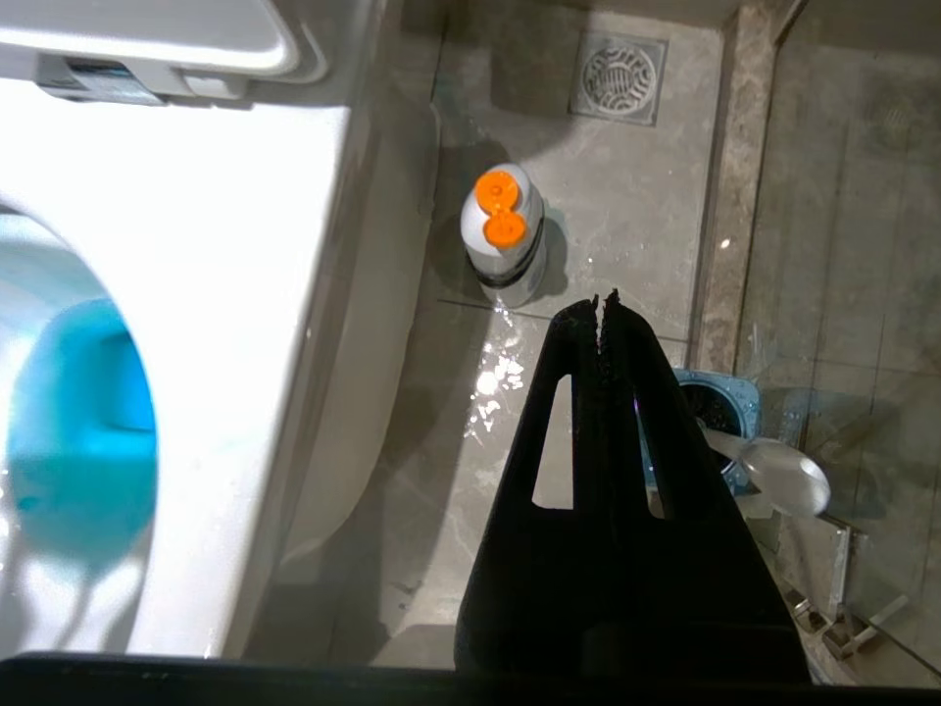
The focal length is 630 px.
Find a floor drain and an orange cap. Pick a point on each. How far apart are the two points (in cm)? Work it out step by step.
Floor drain: pixel (620, 60), depth ~ 75.0 cm
Orange cap: pixel (507, 226), depth ~ 45.0 cm
Offset across the image ~ 28.9 cm
Depth offset = 75.0 - 45.0 = 30.0 cm
Total distance = sqrt(offset across the image**2 + depth offset**2) = sqrt(28.9**2 + 30.0**2) = 41.7 cm
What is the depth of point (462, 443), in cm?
72.5
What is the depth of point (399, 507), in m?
0.72
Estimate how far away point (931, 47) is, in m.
0.68
